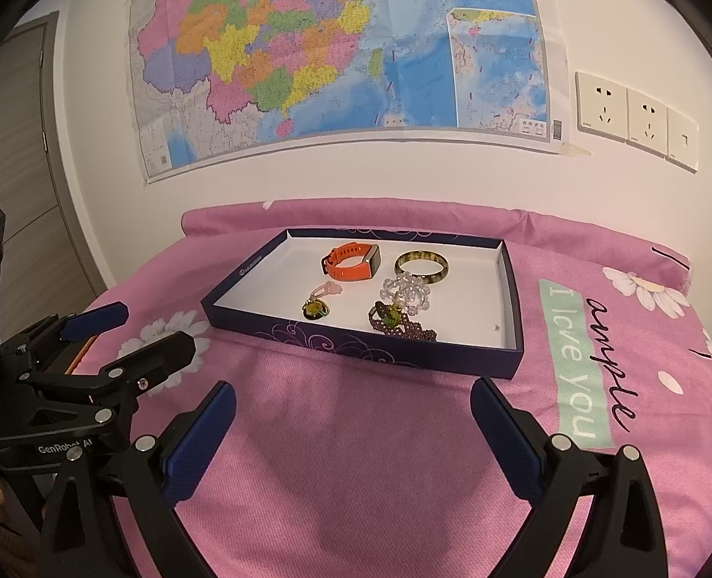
Relative to the camera, the spot at pixel (362,304) sits at a depth of 289mm.
Relative to the camera, the spot at pixel (468,392) sits at a depth of 189mm.
Relative to the camera, the spot at pixel (595,328) sits at a depth of 212mm.
